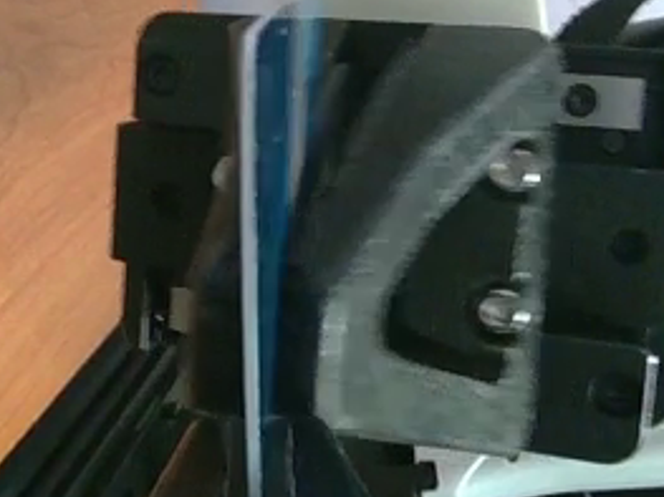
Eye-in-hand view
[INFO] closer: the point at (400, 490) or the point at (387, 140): The point at (387, 140).
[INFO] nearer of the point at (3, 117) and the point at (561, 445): The point at (561, 445).
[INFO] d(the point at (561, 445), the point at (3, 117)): 336 millimeters.
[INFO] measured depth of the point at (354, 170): 111 millimeters.
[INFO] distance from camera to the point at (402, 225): 111 millimeters.
